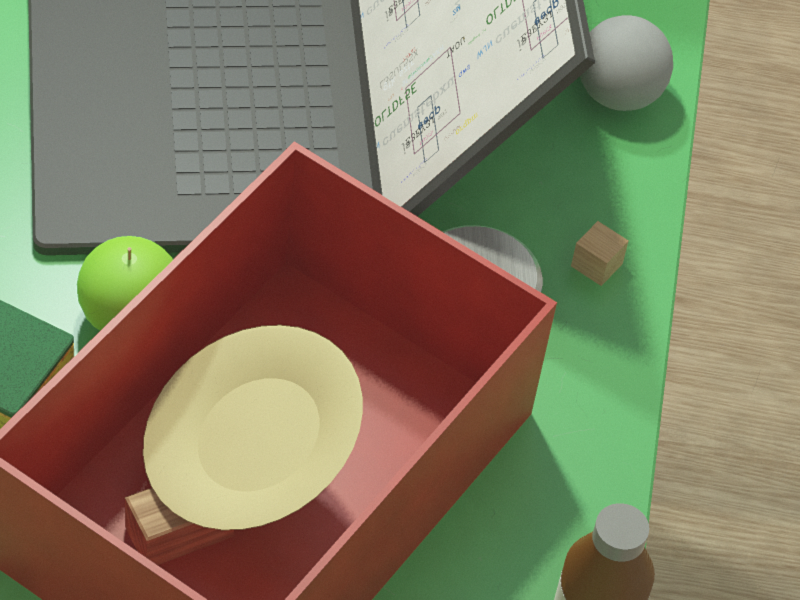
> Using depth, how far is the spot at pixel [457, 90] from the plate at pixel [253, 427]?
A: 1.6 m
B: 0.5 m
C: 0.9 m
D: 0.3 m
D
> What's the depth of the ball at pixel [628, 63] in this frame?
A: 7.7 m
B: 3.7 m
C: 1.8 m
C
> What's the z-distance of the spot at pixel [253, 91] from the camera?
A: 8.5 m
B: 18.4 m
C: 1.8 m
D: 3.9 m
C
